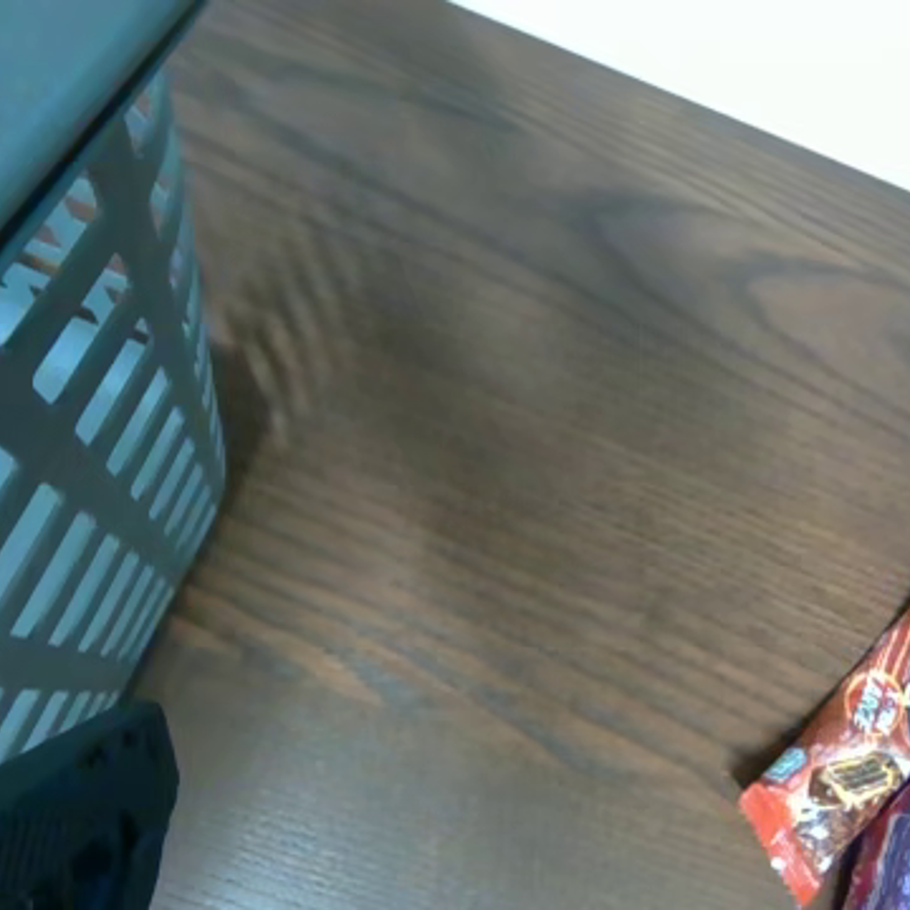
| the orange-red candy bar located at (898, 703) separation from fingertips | 29.8 centimeters. |
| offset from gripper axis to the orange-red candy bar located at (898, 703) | 14.3 centimeters to the right, then 17.4 centimeters down. |
